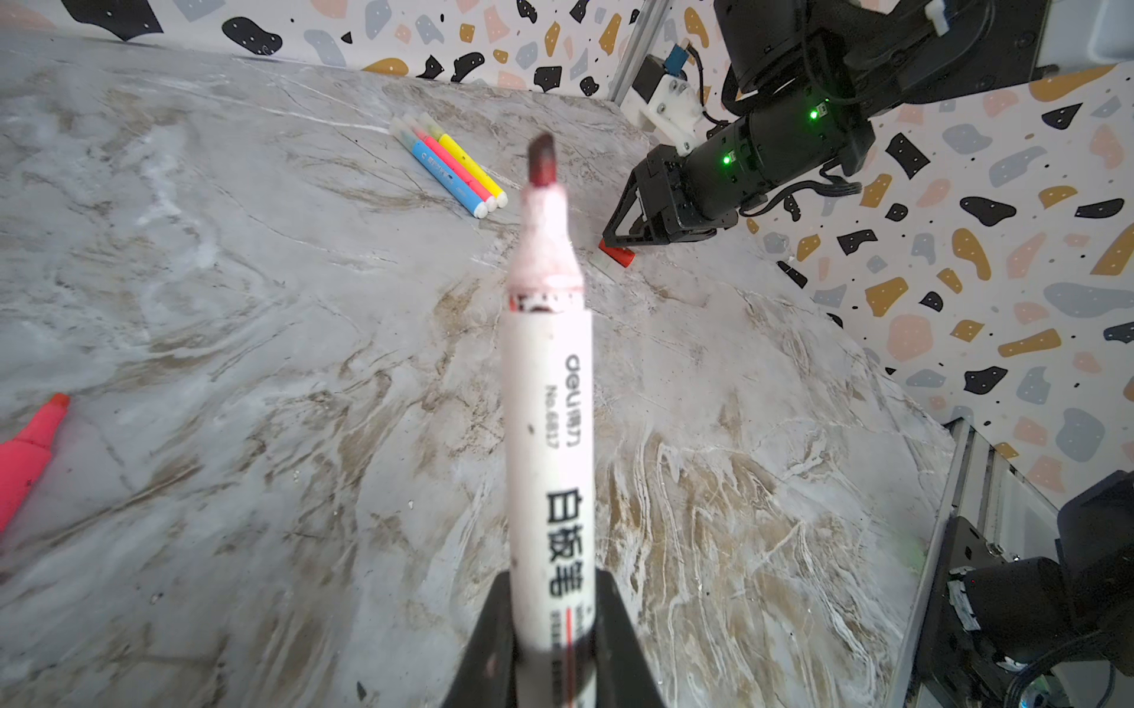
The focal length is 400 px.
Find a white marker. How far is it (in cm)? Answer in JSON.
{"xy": [549, 384], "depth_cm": 6.1}
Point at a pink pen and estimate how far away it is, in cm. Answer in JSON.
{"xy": [427, 138], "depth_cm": 40.0}
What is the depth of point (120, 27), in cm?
35.3
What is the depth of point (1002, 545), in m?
0.419
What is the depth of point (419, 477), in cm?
23.0
